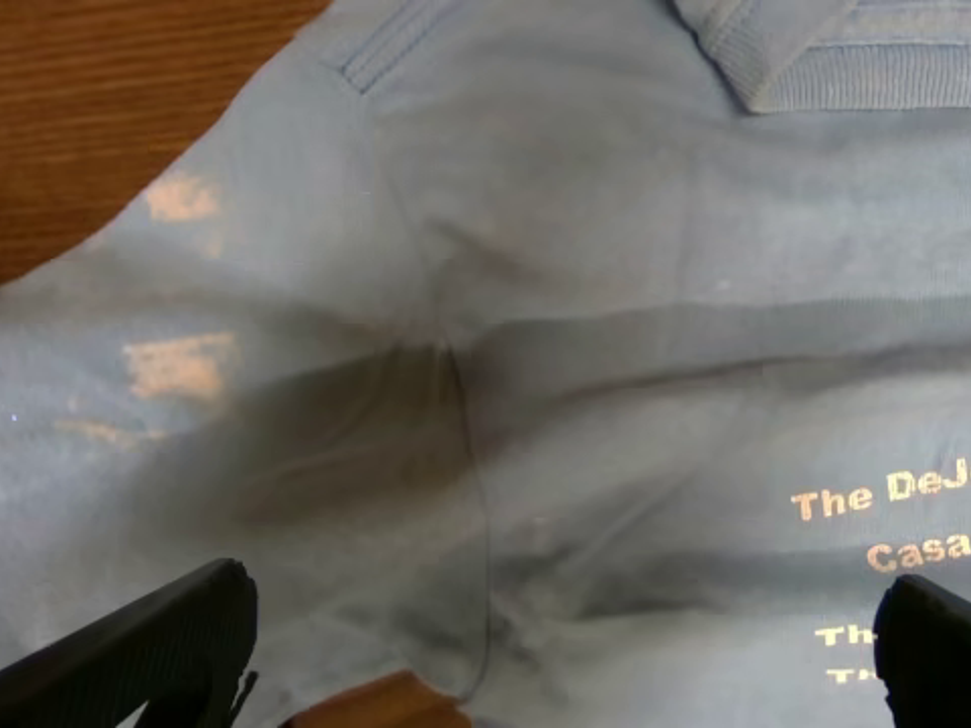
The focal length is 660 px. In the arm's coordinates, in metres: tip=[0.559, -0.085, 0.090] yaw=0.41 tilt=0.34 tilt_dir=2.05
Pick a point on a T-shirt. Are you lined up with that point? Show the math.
T-shirt: pixel (638, 320)
Spot straight below the gripper: (574, 446)
Gap right in the image ~ 0.017 m
Gap up in the image ~ 0.036 m
Image right, in the arm's axes = (cos(yaw), sin(yaw)) = (cos(0.41), sin(0.41)) = (0.917, 0.399)
Image up, in the arm's axes = (-sin(yaw), cos(yaw)) = (-0.399, 0.917)
Move = gap right * image right + gap up * image up = 0.017 * (0.917, 0.399) + 0.036 * (-0.399, 0.917) = (0.001, 0.040) m
Goal = tip + move = (0.559, -0.085) + (0.001, 0.040) = (0.560, -0.045) m
Distance to move = sqrt(0.001**2 + 0.040**2) = 0.040 m
Lined up (within 0.02 m)? 0.040 >= 0.02, so no
